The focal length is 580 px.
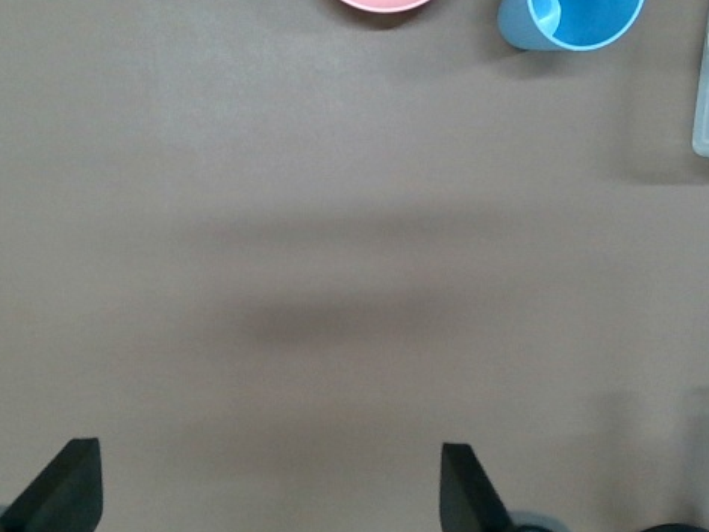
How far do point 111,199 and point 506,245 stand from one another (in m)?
0.37

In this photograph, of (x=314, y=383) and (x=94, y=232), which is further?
(x=314, y=383)

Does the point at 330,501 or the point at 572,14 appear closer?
the point at 572,14

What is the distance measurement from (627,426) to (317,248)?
0.36 meters

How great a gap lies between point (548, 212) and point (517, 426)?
215 mm

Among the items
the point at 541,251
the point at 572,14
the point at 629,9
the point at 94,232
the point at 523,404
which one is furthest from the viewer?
the point at 523,404

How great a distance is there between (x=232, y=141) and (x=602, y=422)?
1.489 feet

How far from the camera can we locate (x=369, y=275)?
0.54 metres

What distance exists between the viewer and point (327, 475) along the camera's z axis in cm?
59.0

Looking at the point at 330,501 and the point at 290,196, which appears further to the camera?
the point at 330,501

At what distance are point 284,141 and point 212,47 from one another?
101 millimetres

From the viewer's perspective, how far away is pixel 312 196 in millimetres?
521

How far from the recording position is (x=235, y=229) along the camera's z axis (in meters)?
0.52

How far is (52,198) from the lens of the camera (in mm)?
503

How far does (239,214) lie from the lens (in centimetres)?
52.0

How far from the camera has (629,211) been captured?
54.8 cm

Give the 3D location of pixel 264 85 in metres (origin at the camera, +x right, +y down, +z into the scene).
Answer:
(-0.079, -0.158, 0.496)

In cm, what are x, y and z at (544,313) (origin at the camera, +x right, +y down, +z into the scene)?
(18.0, 4.4, 56.5)

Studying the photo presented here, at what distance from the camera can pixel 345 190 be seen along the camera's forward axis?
1.715 feet

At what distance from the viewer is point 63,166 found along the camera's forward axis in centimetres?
49.7

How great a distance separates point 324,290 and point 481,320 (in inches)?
6.00

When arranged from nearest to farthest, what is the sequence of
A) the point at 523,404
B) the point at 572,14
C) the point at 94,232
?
the point at 572,14
the point at 94,232
the point at 523,404

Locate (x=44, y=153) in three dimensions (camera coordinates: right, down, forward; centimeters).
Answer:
(-27.8, -10.1, 49.3)
